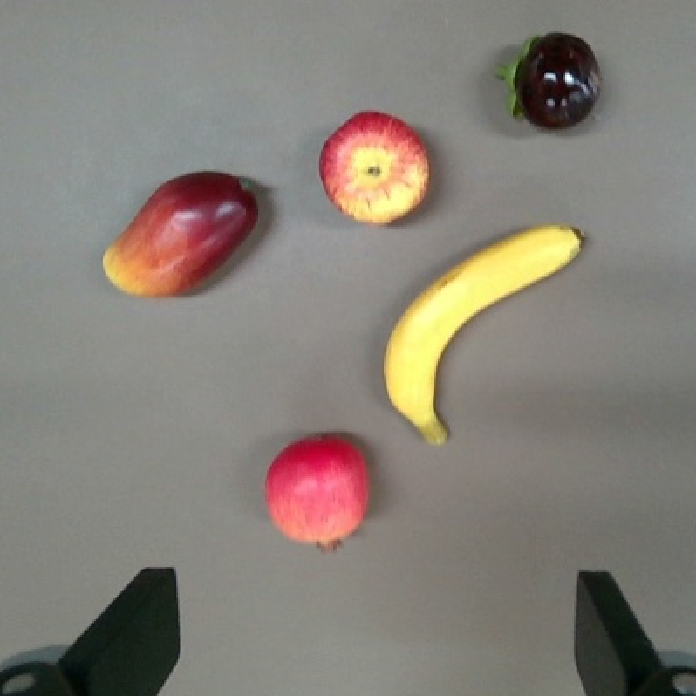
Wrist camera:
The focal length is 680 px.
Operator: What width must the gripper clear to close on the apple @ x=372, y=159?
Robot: Roughly 7.0 cm.
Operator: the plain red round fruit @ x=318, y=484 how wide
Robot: I'd say 7.7 cm.
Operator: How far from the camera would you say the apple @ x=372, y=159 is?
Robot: The apple @ x=372, y=159 sits about 43.9 cm away.
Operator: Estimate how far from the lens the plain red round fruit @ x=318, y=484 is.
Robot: Close to 48.3 cm.
